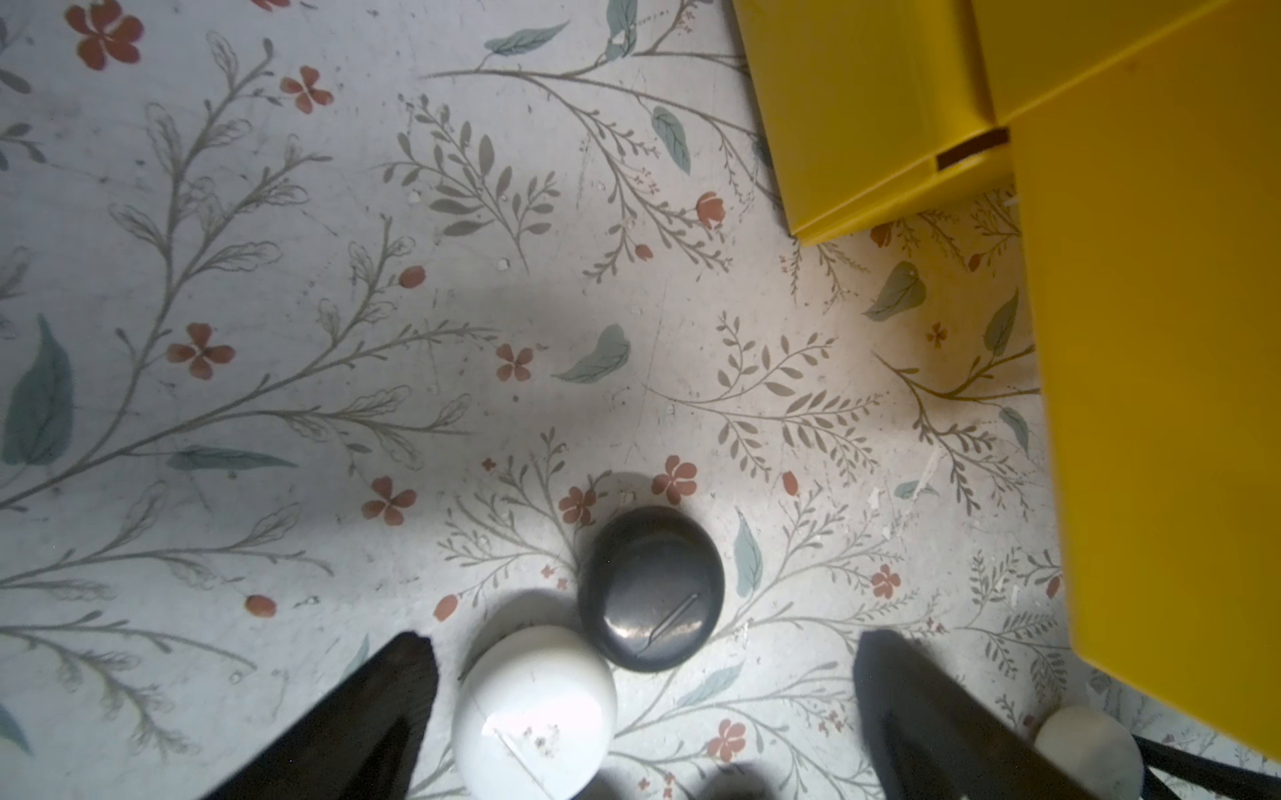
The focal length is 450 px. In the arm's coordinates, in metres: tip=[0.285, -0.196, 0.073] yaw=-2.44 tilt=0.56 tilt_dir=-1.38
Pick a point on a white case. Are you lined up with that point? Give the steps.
White case: pixel (532, 714)
Where the gripper would land: (598, 580)
Gap right in the picture ≈ -0.019 m
Gap up in the picture ≈ -0.034 m
Picture right, in the arm's axes = (cos(yaw), sin(yaw)) = (cos(-2.44), sin(-2.44)) = (-0.764, -0.645)
Picture up, in the arm's axes = (-sin(yaw), cos(yaw)) = (0.645, -0.764)
Move = gap right * picture right + gap up * picture up = -0.019 * (-0.764, -0.645) + (-0.034) * (0.645, -0.764) = (-0.007, 0.038) m
Goal = tip + move = (0.285, -0.196) + (-0.007, 0.038) = (0.278, -0.158) m
Distance to move = sqrt((-0.007)^2 + 0.038^2) = 0.039 m
Lined up (within 0.02 m)? 0.039 >= 0.02, so no
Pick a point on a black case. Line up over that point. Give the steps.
Black case: pixel (652, 589)
Where the gripper would land: (598, 580)
Gap right in the picture ≈ 0.017 m
Gap up in the picture ≈ -0.004 m
Picture right, in the arm's axes = (cos(yaw), sin(yaw)) = (cos(-2.44), sin(-2.44)) = (-0.764, -0.645)
Picture up, in the arm's axes = (-sin(yaw), cos(yaw)) = (0.645, -0.764)
Move = gap right * picture right + gap up * picture up = 0.017 * (-0.764, -0.645) + (-0.004) * (0.645, -0.764) = (-0.016, -0.008) m
Goal = tip + move = (0.285, -0.196) + (-0.016, -0.008) = (0.269, -0.204) m
Distance to move = sqrt((-0.016)^2 + (-0.008)^2) = 0.018 m
Lined up already (within 0.02 m)? 0.018 < 0.02, so yes
